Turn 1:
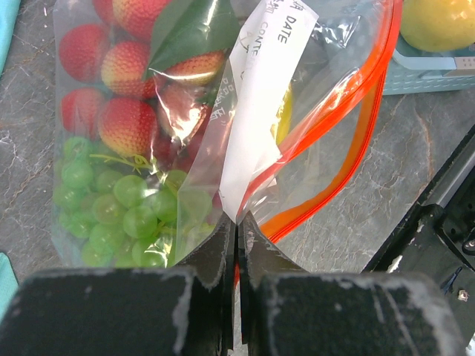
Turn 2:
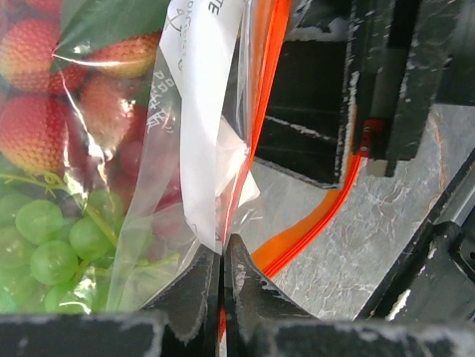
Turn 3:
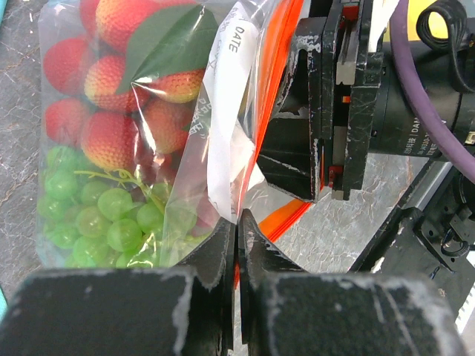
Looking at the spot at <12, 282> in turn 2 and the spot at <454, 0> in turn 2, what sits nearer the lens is the spot at <454, 0> in turn 2.
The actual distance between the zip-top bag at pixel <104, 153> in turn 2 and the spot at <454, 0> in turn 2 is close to fourteen centimetres.
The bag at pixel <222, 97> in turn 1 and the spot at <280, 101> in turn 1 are three centimetres apart.
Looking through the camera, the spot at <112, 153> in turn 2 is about seventeen centimetres away.
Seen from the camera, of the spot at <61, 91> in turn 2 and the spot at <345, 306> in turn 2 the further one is the spot at <345, 306> in turn 2.
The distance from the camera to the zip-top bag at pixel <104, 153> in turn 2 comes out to seventeen centimetres.
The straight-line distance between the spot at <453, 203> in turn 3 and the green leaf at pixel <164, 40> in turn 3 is thirty-six centimetres.
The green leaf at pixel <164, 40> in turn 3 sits sixteen centimetres from the camera.
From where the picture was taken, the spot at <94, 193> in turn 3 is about eighteen centimetres away.
